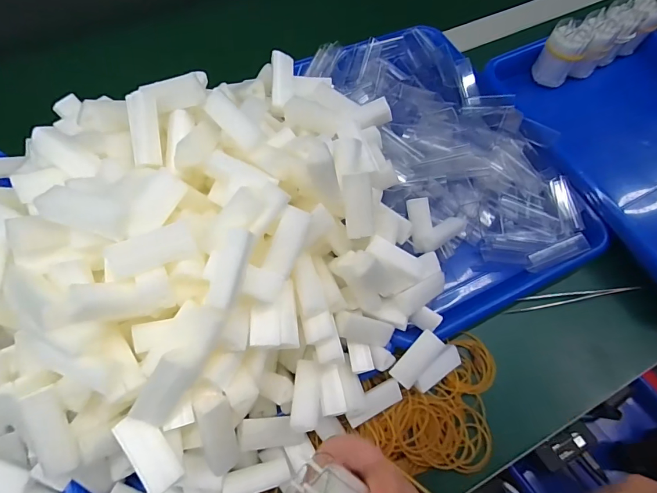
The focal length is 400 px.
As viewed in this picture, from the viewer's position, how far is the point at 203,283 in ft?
0.77

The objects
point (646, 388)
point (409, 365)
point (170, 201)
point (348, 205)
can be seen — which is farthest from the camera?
point (646, 388)

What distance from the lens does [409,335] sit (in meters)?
0.33

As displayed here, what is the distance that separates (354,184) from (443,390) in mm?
192

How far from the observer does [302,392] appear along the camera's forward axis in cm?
27.7

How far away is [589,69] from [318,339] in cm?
46.9

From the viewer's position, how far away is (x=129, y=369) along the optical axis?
0.23 metres

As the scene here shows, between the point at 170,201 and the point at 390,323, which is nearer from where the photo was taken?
the point at 170,201

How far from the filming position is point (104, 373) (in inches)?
8.72

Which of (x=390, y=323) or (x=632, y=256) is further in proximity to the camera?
(x=632, y=256)

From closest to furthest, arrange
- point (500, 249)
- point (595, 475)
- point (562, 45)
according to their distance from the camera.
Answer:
point (500, 249) → point (562, 45) → point (595, 475)

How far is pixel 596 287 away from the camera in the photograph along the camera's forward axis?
405 millimetres

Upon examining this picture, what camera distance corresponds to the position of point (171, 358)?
21.4 centimetres

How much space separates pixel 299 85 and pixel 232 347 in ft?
0.72

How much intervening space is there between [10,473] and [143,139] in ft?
0.74

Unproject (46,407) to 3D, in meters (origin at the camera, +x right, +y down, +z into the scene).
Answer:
(-0.153, 0.087, 0.222)

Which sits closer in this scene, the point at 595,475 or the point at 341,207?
the point at 341,207

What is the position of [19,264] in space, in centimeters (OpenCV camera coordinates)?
(-17.7, 1.0, 23.2)

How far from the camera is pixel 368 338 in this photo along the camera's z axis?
0.31 m

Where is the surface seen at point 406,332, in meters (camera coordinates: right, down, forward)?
(0.063, 0.069, 0.325)

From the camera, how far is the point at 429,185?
0.38 metres

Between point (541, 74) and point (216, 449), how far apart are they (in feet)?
1.68

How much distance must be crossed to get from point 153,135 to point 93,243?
0.08 metres
